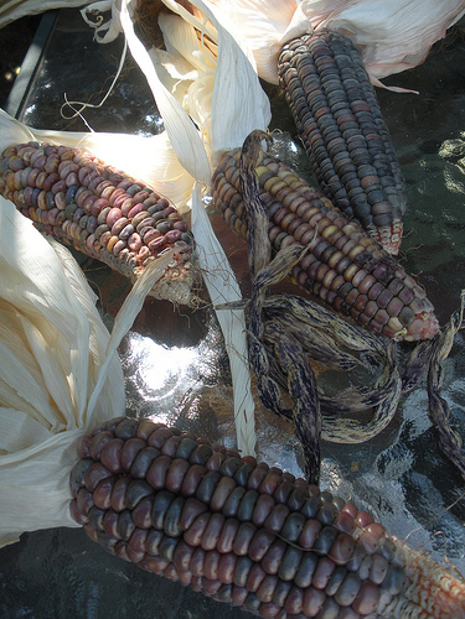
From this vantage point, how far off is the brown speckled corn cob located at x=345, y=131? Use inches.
13.3
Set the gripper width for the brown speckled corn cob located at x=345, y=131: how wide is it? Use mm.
41
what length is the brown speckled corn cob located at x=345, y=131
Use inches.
4.5
